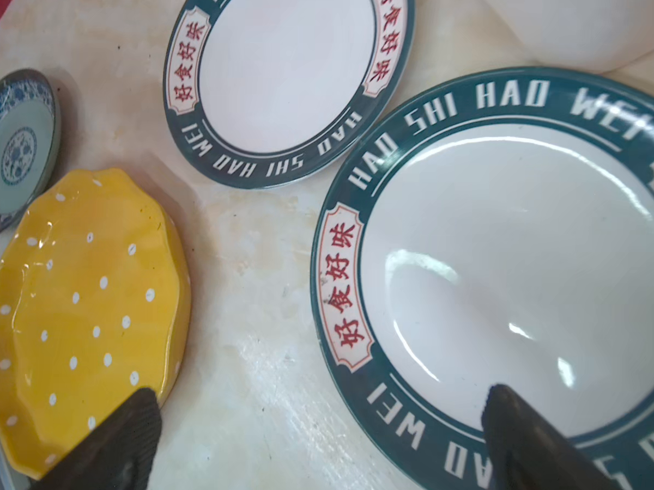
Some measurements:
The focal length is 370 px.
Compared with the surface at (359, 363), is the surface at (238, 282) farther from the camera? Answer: Yes.
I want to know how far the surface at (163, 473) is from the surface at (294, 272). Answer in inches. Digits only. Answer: 5.7
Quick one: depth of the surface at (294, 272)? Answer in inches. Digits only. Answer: 8.7
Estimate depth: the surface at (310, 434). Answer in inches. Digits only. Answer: 8.2
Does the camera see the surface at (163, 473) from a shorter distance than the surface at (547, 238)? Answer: No.
